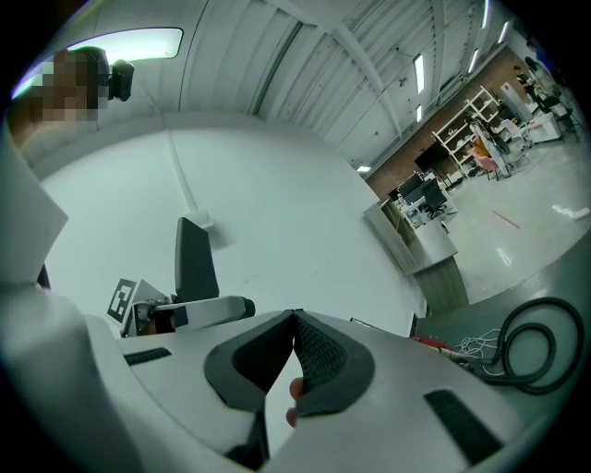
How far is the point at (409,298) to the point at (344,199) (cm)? ~102.4 centimetres
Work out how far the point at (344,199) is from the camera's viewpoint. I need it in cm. ~111.0 centimetres
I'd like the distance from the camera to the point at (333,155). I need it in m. ~1.606 metres
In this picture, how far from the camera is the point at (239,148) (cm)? ~78.6 centimetres
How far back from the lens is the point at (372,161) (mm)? ~4577 millimetres
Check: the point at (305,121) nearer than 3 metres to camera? yes
